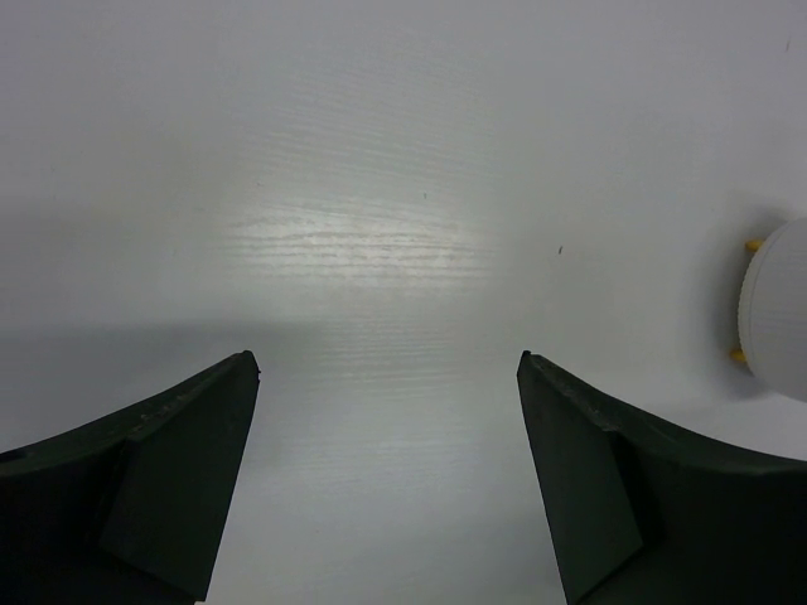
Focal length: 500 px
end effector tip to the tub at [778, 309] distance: 33.0 centimeters
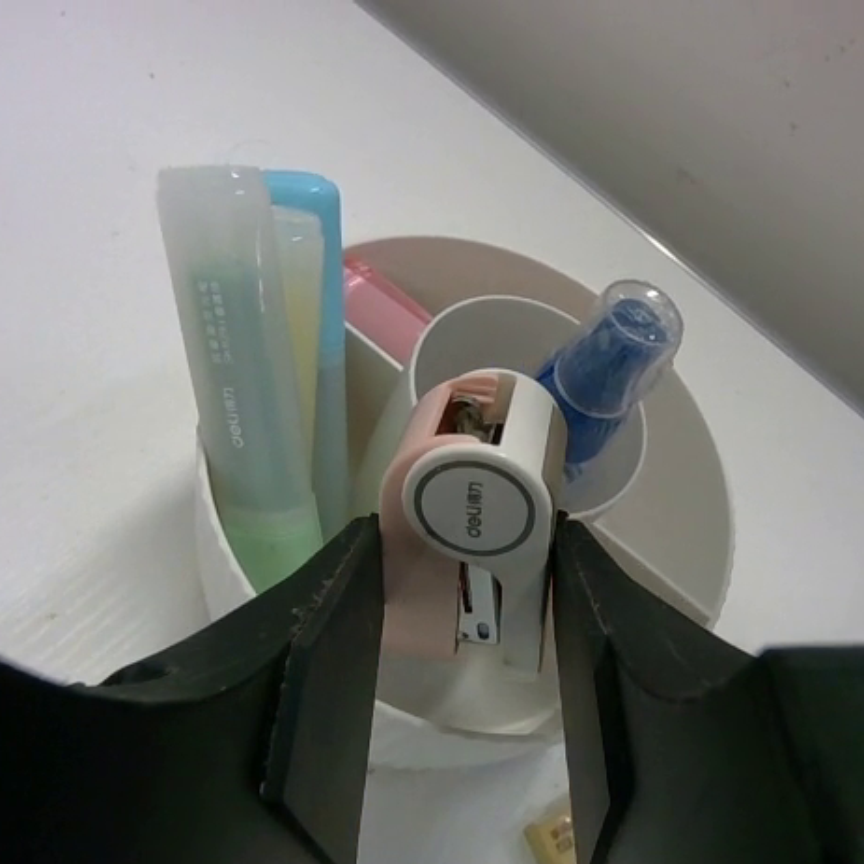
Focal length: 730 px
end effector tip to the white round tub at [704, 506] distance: 10.0 centimeters
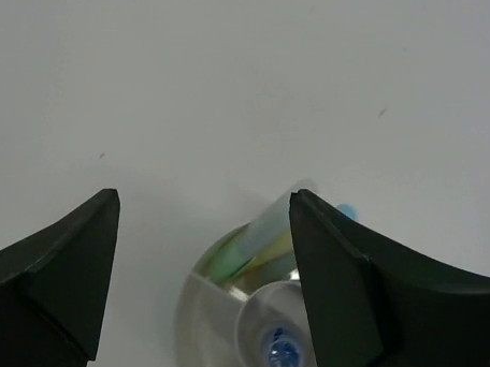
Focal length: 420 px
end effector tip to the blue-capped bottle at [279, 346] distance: 13.4 centimeters
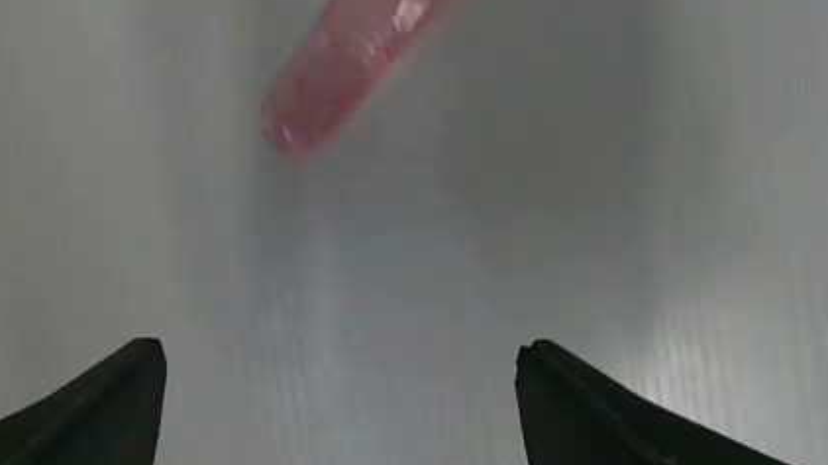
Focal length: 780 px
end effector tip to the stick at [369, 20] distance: 11.5 centimeters
